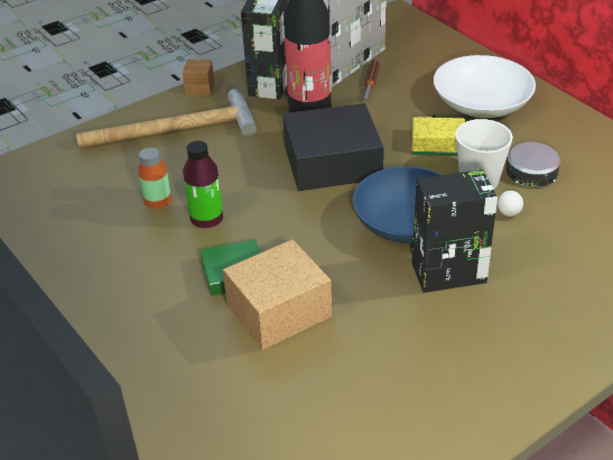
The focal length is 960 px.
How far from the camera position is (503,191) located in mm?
1510

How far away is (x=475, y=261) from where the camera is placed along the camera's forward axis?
132.1 centimetres

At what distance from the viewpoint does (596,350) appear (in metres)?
1.249

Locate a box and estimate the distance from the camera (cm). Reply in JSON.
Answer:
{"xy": [265, 42], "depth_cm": 165.7}

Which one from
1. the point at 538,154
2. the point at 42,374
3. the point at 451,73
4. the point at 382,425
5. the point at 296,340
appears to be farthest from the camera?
the point at 451,73

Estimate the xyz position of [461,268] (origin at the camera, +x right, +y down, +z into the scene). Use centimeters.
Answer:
(21.6, 5.4, 132.4)

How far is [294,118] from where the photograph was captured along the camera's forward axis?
156.6cm

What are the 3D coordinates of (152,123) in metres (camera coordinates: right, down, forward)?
(-0.258, -0.178, 1.638)

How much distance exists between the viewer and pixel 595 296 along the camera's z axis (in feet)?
4.345

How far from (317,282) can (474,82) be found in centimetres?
65.0

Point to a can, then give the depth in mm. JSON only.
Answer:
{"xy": [532, 165], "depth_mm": 1501}

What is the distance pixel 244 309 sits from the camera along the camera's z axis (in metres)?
1.272

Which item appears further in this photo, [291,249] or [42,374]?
[291,249]

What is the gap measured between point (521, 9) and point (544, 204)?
0.485 metres

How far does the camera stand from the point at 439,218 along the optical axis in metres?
1.256

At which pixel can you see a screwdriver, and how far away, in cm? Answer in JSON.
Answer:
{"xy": [371, 77], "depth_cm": 174.2}

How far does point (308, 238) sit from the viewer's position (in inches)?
56.70

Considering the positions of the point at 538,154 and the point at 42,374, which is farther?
the point at 538,154

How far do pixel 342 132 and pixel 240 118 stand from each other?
0.207 m

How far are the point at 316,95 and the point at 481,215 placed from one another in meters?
0.481
